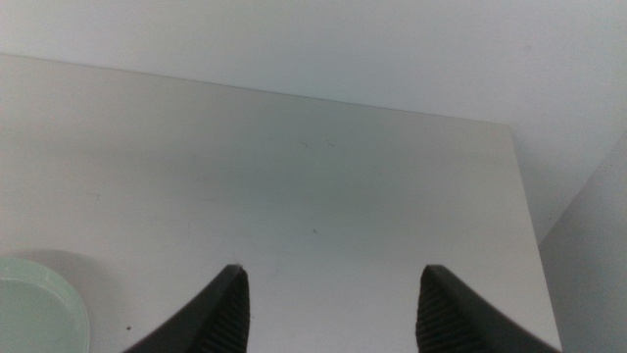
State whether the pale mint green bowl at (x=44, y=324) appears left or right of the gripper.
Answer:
left
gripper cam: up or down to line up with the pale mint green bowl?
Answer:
down
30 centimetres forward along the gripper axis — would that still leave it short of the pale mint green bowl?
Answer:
no
